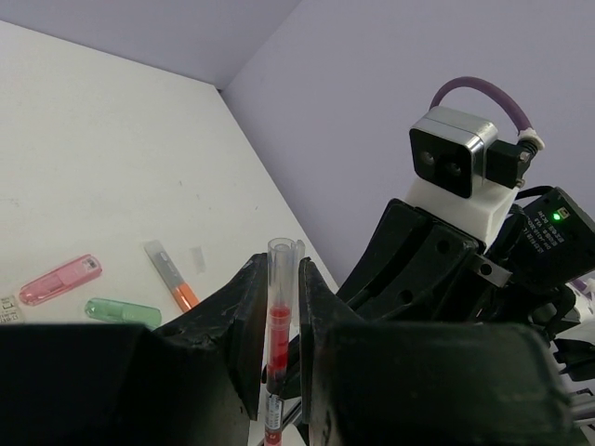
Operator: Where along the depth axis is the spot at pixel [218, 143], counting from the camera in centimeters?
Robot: 77.9 centimetres
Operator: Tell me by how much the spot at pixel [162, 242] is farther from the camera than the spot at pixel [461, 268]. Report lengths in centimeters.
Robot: 32.9 centimetres
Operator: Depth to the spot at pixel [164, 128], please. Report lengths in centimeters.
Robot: 66.8 centimetres
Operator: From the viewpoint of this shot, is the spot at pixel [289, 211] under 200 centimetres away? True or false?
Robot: true
